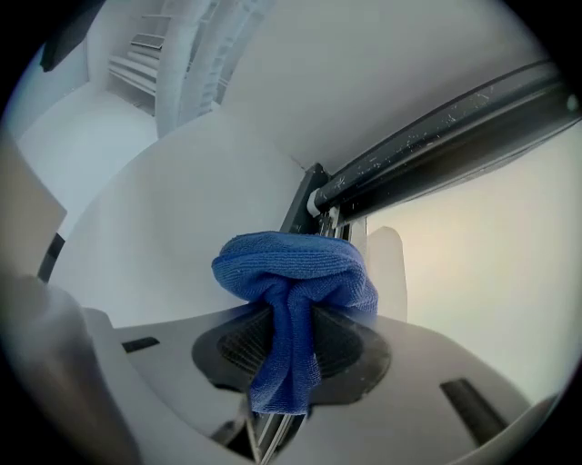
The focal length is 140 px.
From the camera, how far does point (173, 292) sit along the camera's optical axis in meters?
0.122

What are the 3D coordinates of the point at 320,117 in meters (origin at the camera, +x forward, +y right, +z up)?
(0.221, 0.056, 0.225)

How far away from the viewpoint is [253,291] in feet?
0.314

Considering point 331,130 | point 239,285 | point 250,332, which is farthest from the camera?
point 331,130

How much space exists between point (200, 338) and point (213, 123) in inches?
13.14

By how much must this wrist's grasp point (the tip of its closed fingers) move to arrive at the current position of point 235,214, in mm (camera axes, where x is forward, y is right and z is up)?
(86, -77, 78)

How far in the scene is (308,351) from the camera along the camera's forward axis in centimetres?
9.3

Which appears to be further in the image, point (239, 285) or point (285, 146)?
point (285, 146)

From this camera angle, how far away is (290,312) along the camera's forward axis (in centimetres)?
9.6

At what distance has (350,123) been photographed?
0.211 metres

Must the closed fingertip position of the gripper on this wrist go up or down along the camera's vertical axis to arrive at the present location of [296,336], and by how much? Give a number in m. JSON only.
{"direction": "down", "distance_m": 0.031}

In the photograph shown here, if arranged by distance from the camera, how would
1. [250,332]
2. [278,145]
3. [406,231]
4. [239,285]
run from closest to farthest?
[250,332] < [239,285] < [406,231] < [278,145]

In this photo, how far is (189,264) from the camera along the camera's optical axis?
141mm

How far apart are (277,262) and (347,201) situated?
0.134 m

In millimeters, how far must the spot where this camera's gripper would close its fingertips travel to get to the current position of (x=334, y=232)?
108

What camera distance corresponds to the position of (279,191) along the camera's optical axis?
25.4cm

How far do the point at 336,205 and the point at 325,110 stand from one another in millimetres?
197

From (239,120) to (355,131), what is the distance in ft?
0.823

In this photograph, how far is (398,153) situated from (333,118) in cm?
17.5

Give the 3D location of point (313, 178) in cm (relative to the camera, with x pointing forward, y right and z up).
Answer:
(25.9, 4.2, 10.6)

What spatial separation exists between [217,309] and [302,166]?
32.7cm

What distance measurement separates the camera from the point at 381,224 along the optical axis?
200mm

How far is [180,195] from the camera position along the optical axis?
154 millimetres

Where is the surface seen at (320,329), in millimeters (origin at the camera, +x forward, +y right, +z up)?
(87, 21, -71)

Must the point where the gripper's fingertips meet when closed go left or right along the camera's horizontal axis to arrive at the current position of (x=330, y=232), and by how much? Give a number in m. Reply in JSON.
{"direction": "right", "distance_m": 0.058}

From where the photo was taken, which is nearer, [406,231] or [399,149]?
[399,149]
